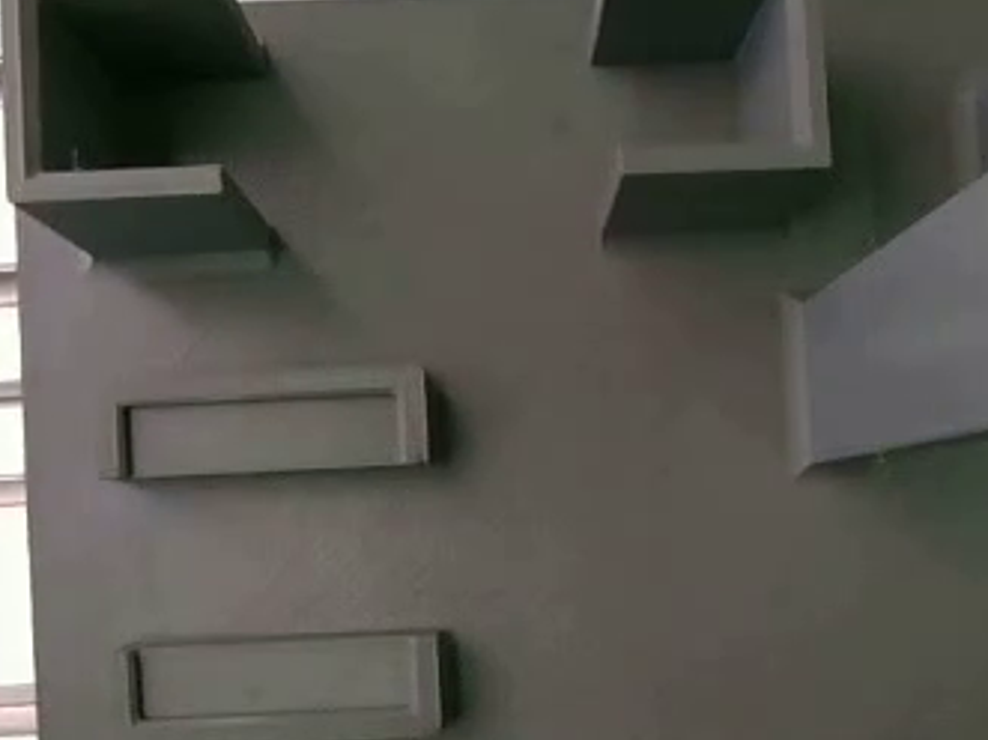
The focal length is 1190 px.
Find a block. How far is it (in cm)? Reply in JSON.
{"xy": [299, 690], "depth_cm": 20.9}
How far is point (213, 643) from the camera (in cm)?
21.0
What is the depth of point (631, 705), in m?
0.219
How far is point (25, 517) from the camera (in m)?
0.222
